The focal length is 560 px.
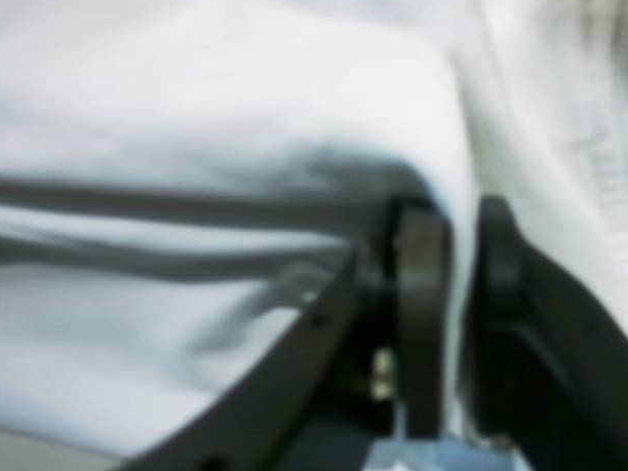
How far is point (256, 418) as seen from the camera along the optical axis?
69 millimetres

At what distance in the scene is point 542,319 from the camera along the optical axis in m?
0.078

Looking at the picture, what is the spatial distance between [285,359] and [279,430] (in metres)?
0.015

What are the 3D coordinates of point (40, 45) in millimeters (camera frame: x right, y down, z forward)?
(-66, -47, 166)

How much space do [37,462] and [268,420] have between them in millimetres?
192

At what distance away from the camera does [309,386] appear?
7.3 centimetres

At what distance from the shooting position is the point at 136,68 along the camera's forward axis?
15.5 centimetres

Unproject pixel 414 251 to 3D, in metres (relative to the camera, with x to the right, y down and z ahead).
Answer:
(0.017, 0.003, 0.095)

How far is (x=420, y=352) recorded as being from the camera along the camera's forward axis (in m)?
0.091

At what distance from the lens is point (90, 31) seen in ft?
0.533

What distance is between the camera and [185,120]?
5.74 inches

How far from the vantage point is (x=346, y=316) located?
0.288 ft

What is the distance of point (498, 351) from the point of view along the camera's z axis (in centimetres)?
8.7

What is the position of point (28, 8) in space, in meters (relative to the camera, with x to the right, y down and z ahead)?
(-0.070, -0.057, 0.167)
